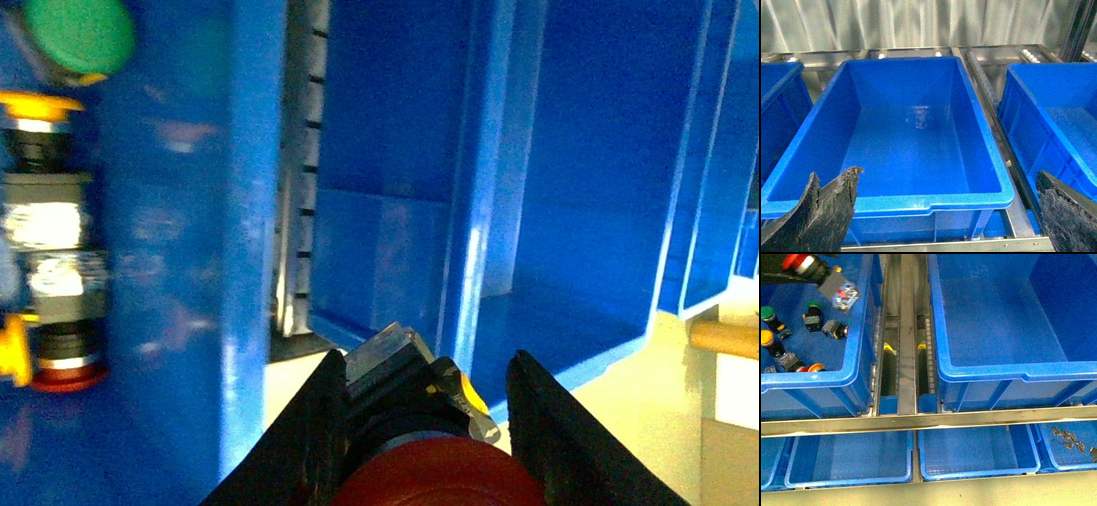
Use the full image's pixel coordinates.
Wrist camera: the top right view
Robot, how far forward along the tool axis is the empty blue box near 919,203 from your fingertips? 11.1 cm
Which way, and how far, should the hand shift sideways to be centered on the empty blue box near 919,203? left 2.2 cm
